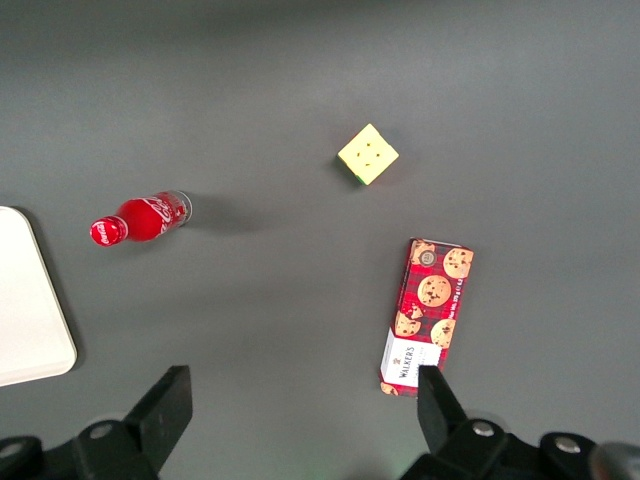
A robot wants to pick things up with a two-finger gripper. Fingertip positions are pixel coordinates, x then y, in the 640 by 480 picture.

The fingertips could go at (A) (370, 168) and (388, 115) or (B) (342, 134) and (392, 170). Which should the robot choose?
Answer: B

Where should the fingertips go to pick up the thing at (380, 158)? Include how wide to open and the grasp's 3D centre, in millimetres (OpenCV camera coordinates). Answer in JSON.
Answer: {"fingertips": [[344, 175], [386, 135]], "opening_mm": 76, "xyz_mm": [54, -114, 516]}

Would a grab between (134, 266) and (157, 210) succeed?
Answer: No

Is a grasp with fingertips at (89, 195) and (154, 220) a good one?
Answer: No

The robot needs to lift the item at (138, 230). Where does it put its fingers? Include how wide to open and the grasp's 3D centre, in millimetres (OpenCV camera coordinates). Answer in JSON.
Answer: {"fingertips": [[105, 249], [118, 203]], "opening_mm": 52, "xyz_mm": [-221, -15, 399]}

